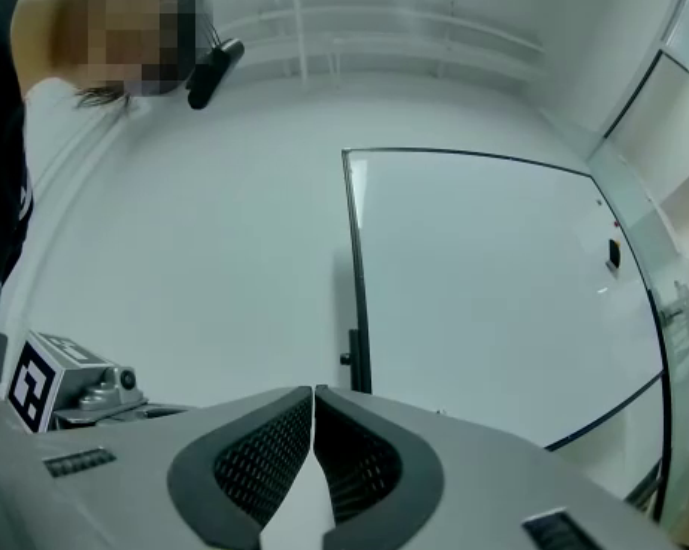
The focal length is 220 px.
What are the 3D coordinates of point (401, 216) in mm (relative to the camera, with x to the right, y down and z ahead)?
(141, -141, 538)

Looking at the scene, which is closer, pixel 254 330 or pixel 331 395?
pixel 331 395

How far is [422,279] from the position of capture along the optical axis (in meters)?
0.48

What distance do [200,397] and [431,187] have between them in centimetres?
95.5

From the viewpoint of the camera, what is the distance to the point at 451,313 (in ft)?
1.48

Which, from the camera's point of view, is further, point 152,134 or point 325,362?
point 152,134

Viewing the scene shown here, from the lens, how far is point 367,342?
419 millimetres

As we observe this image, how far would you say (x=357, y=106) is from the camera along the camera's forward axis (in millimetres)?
1262

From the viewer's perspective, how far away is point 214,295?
0.73m

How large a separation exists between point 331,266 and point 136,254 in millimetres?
910

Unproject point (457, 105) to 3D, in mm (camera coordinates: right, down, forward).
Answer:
(860, -1241, 1366)

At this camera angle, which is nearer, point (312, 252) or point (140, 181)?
point (312, 252)

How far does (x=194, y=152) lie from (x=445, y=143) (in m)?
1.45

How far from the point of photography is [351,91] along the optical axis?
1359mm

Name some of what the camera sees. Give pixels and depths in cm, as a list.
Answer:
- whiteboard [495, 294]: 46.8 cm

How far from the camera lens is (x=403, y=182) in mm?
582

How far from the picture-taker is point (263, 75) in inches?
58.10

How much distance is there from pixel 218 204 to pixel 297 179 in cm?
38.1
